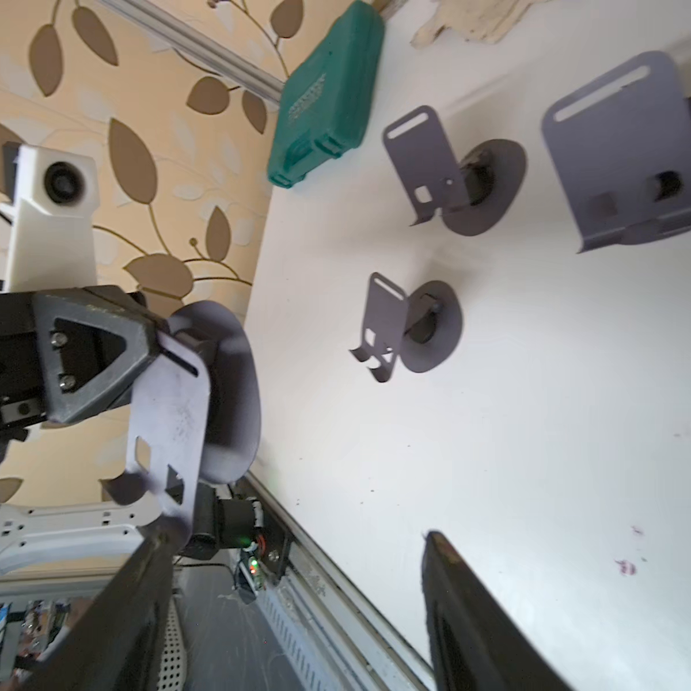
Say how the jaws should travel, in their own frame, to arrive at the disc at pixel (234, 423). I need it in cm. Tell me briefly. Move 2.9cm to the left, 2.4cm down and 8.0cm forward.
